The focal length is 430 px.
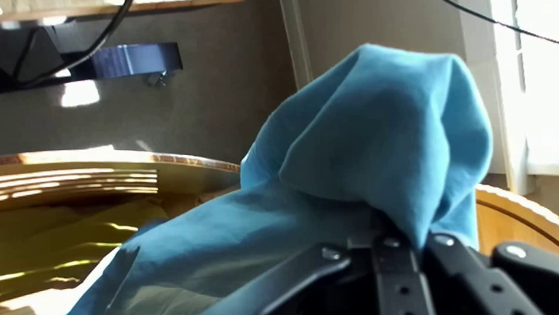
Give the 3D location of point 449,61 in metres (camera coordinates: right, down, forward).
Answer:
(0.053, -0.030, 0.132)

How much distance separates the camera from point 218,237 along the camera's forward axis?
153 millimetres

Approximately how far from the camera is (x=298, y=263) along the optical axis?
11.5cm

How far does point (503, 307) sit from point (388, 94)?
2.69 inches

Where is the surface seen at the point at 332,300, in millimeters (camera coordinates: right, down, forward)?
(15, 40, 118)

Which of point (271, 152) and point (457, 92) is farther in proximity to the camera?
point (271, 152)

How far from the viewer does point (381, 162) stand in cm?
13.3

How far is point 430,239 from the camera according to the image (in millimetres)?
126

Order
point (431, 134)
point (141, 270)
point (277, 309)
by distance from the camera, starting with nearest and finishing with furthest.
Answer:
point (277, 309)
point (431, 134)
point (141, 270)

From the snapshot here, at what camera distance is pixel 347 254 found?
0.396 ft

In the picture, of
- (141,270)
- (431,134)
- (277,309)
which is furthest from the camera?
(141,270)

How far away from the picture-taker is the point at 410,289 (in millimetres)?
95

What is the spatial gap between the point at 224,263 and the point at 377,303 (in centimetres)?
7.1

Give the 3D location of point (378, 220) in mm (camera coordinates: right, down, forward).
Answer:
(33, 21, 142)

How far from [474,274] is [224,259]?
0.083m

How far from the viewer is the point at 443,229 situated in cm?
13.9

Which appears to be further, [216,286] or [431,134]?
[216,286]

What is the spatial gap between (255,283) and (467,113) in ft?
0.282

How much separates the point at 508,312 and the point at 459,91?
7.4cm

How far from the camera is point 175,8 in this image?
60.2cm

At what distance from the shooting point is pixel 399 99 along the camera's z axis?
5.06 inches
